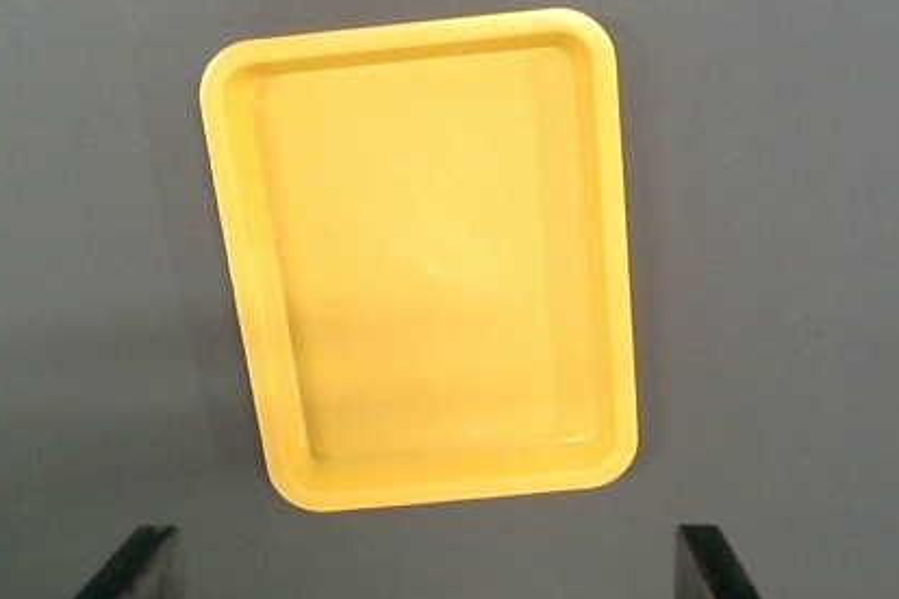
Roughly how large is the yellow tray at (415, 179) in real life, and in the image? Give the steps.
Actual span: about 33.3 cm
Edge pixels: (403, 25), (447, 500)
Span in the image = sqrt((447 - 403)^2 + (500 - 25)^2) = 477 px
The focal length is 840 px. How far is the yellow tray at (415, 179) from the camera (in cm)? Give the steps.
Depth = focal length * actual span / span in the image = 840 * 33.3 / 477 = 58.6 cm
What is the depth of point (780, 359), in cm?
60.7
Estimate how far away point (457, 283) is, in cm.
59.3
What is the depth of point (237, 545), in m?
0.649
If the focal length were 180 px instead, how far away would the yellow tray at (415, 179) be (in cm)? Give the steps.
Depth = focal length * actual span / span in the image = 180 * 33.3 / 477 = 12.6 cm
